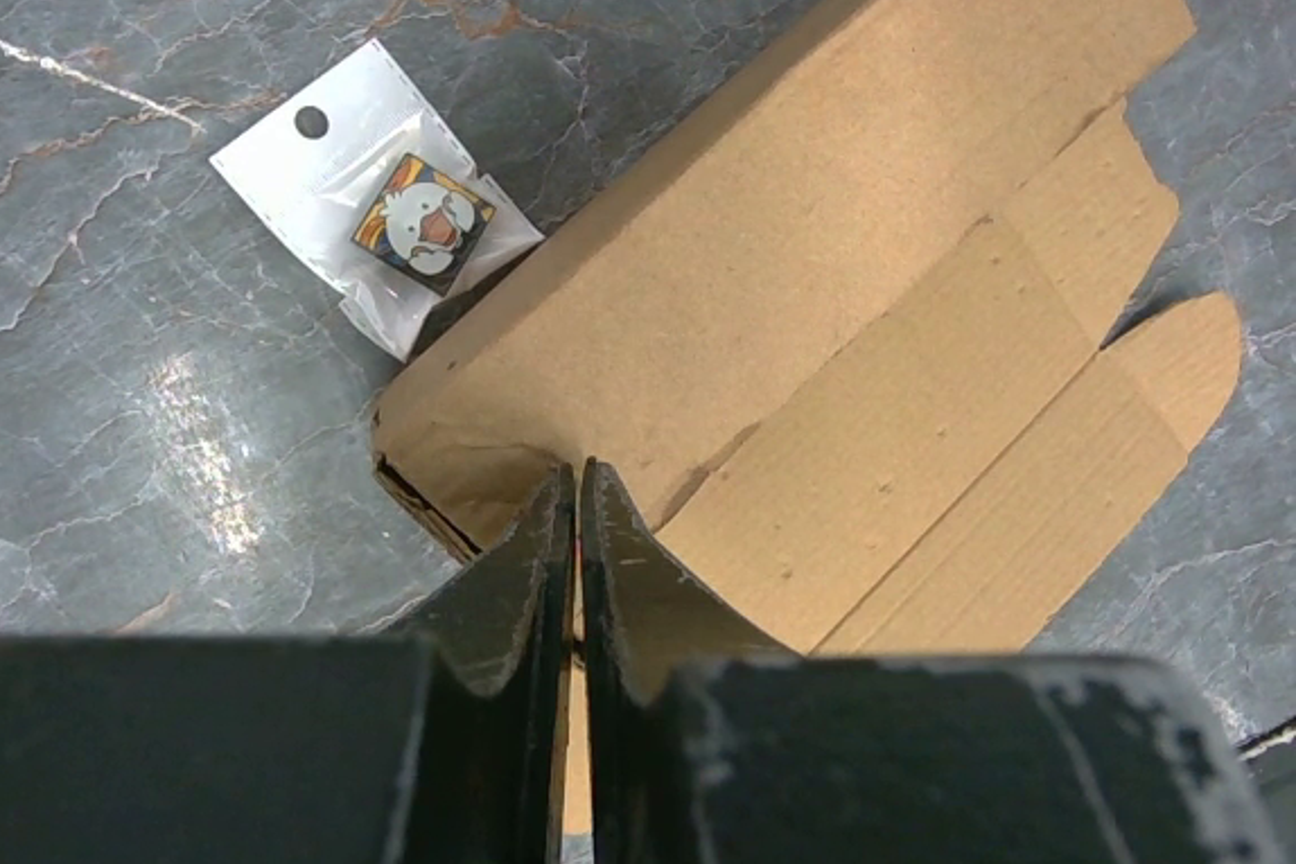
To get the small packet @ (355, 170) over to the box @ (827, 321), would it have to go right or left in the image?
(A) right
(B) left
(A)
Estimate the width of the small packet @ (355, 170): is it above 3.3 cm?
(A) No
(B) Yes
(B)
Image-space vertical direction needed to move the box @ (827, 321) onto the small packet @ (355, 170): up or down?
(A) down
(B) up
(B)
